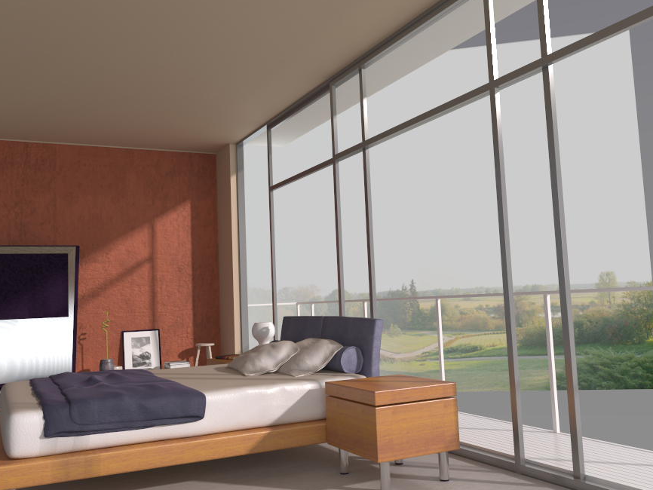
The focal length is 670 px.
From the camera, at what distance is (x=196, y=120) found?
7.51m

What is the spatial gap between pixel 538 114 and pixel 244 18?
2129 centimetres

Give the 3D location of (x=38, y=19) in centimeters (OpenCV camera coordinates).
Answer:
(-205, -161, 476)

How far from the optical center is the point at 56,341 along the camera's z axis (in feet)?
24.9

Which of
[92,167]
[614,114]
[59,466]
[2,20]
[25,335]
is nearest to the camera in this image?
[59,466]

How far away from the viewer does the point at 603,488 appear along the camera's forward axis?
11.3 ft

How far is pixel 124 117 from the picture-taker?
7.25m

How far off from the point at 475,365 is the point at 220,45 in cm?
2058

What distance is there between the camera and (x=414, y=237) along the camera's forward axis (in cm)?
2491

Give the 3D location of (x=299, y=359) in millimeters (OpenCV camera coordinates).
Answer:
(-192, 820, 4822)

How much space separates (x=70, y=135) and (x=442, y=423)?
592cm

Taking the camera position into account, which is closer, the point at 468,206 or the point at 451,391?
the point at 451,391

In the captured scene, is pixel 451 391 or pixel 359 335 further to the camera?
pixel 359 335

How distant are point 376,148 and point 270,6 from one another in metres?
21.0

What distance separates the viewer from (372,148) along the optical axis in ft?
83.7

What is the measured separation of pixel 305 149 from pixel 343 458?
22.5 meters

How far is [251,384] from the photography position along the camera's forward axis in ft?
14.2

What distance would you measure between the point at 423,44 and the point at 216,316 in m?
4.84

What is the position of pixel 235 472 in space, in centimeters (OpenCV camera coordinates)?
(-59, 147, 437)

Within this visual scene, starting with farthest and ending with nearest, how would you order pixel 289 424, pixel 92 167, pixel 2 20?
pixel 92 167 > pixel 2 20 > pixel 289 424

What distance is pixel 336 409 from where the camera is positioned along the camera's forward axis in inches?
163

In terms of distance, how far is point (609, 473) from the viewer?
12.0 ft

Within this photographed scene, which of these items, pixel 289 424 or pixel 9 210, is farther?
pixel 9 210
